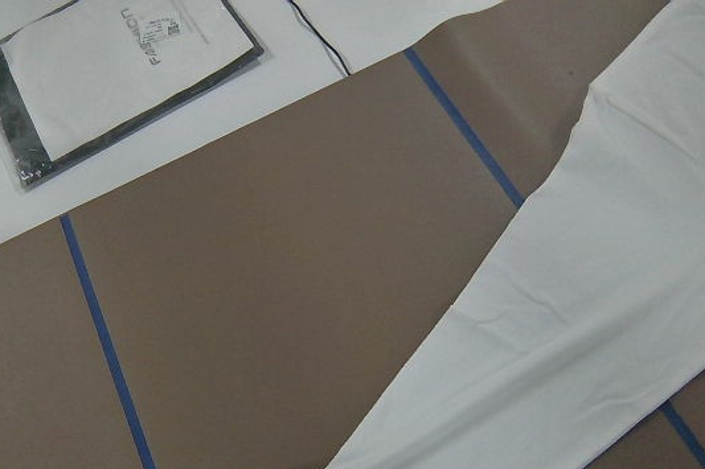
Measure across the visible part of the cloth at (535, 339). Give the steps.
Real size ≈ 17.2 cm
Opposite edges: (468, 286), (638, 420)
Size in the image = √((638 - 468)² + (420 - 286)²) = 216 px
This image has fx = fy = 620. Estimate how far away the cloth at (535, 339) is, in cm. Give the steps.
Distance = focal length · real size / size in the image = 620 · 17.2 / 216 = 49.4 cm
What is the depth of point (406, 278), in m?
0.56
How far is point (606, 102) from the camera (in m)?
0.59
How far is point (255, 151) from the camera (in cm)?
63.1
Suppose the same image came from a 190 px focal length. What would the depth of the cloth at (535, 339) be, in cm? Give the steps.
Distance = focal length · real size / size in the image = 190 · 17.2 / 216 = 15.1 cm
